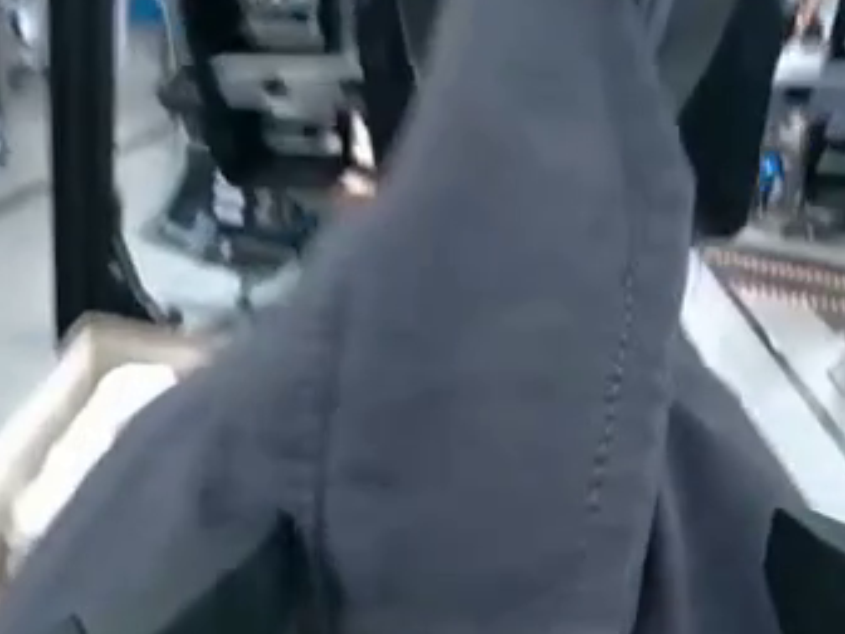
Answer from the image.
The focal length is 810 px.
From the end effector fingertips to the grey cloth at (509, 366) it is 2.7 cm.
